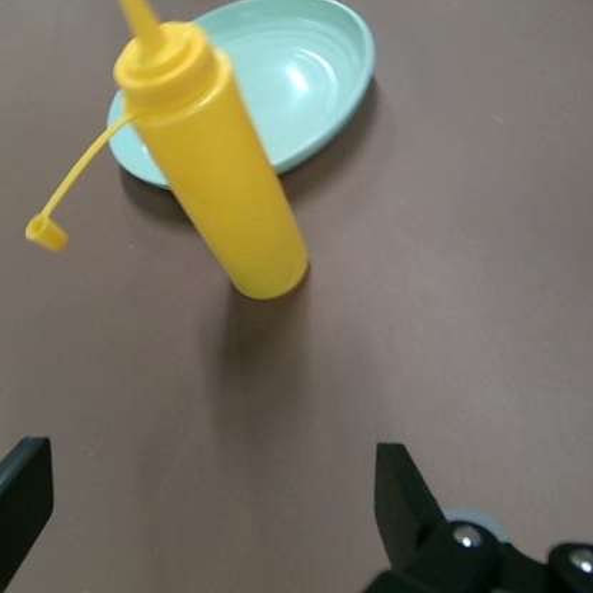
Question: Give the straight-line distance between the mint-green plate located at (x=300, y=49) and the tool tip. Measure in centimetres. Answer in JSON.
Answer: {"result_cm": 33.4}

Question: Estimate the vertical offset, in the gripper's frame, from the end-effector axis to the yellow squeeze bottle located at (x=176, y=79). Measure in centimetres. Answer in JSON. Positive means down.
Answer: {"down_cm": -11.7}

Question: To get my fingers lined up with the yellow squeeze bottle, which way and how far do I move sideways, in centimetres? Answer in JSON. Use signs: + is right.
Answer: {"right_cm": -1.7}

Question: Along the direction of approach, how far does the yellow squeeze bottle lie ahead of the tips, in centimetres? Answer in JSON.
Answer: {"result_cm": 4.6}

